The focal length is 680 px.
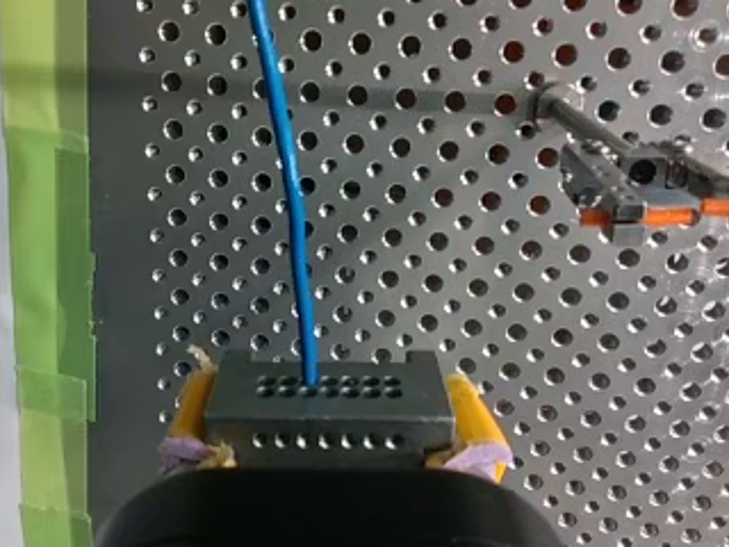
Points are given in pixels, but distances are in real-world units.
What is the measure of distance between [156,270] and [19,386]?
110 mm

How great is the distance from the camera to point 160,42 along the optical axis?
0.29 meters

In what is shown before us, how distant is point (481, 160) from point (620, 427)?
0.476 ft

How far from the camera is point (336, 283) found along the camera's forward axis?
31.9 centimetres

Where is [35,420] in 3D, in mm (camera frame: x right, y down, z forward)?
(-180, 80, 364)

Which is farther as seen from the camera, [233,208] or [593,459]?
[593,459]

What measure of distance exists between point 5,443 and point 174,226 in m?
0.17

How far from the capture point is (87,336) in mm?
342

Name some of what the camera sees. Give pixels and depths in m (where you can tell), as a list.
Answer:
- matt grey connector (326,415)
- dull perforated metal table (520,283): 0.311 m
- clipped post (623,190): 0.138 m
- smooth blue plastic-coated cable (292,194)

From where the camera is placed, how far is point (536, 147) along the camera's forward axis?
0.29 metres

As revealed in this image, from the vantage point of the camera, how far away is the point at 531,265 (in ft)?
1.01

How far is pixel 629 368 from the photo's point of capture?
12.71 inches

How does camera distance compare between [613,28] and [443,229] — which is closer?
[613,28]

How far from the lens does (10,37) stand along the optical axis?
29.4cm

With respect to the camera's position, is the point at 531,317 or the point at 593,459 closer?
the point at 531,317

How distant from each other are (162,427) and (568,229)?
0.23m

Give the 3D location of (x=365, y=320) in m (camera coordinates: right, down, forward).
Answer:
(0.001, 0.022, 0.324)

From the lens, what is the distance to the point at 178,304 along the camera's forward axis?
0.33m
